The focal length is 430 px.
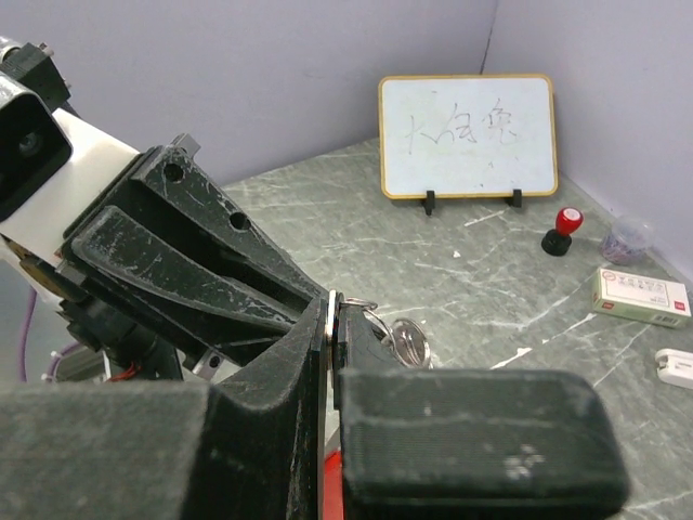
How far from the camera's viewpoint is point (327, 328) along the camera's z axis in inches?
4.94

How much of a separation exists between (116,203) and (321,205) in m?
0.580

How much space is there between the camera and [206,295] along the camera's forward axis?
0.167 meters

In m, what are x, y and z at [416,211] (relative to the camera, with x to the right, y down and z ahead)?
(0.105, -0.077, 0.729)

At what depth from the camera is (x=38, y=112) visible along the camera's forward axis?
14.3cm

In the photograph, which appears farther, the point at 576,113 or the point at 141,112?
the point at 576,113

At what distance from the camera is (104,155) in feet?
0.577

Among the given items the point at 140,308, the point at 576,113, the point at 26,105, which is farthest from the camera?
the point at 576,113

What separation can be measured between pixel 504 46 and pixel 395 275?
0.524 metres

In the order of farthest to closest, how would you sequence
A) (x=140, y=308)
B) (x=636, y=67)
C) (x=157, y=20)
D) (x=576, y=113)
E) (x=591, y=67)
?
(x=576, y=113)
(x=591, y=67)
(x=636, y=67)
(x=157, y=20)
(x=140, y=308)

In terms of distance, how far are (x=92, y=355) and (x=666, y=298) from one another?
77.4 cm

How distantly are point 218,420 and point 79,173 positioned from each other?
0.175 meters

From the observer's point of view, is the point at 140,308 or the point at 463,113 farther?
the point at 463,113

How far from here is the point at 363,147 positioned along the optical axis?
0.840m

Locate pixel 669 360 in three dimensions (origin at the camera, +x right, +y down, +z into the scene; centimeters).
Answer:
(39.5, 12.9, 52.7)

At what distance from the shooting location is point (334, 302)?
0.143 meters

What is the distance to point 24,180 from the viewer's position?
0.155 meters

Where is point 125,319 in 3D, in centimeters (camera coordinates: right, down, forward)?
(-25.7, 6.9, 47.3)

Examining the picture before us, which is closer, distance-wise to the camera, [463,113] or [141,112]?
[141,112]

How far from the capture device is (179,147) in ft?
0.574

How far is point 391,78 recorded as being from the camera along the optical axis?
2.379 ft

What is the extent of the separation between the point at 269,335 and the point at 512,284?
0.514m

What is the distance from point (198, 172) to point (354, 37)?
2.083 ft
